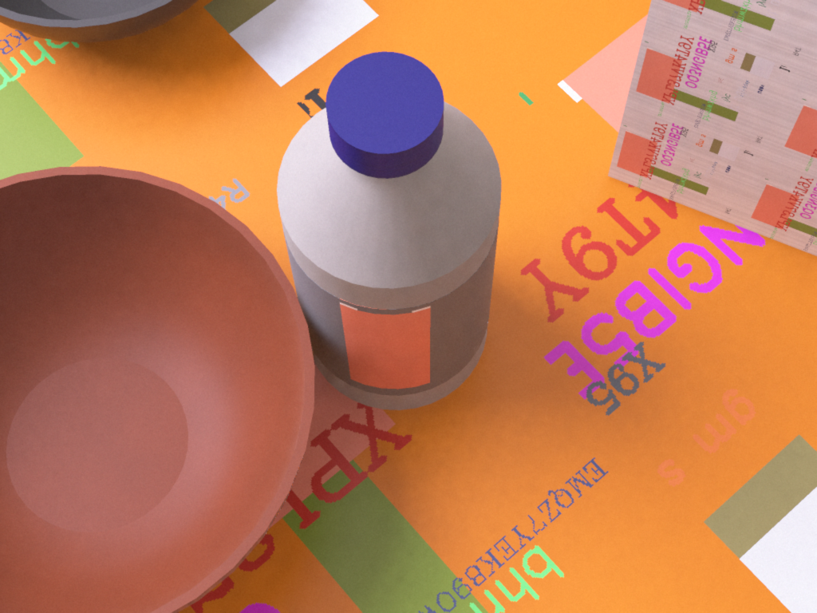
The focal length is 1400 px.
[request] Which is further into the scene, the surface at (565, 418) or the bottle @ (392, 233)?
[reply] the surface at (565, 418)
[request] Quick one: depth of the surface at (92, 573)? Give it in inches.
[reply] 17.7 inches
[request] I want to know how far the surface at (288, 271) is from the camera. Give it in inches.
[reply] 19.7 inches
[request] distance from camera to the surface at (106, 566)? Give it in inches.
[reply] 17.8 inches
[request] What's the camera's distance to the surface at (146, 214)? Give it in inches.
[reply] 18.3 inches
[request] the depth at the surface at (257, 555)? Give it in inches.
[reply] 18.1 inches
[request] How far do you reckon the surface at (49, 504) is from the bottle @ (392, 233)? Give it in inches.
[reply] 6.6 inches
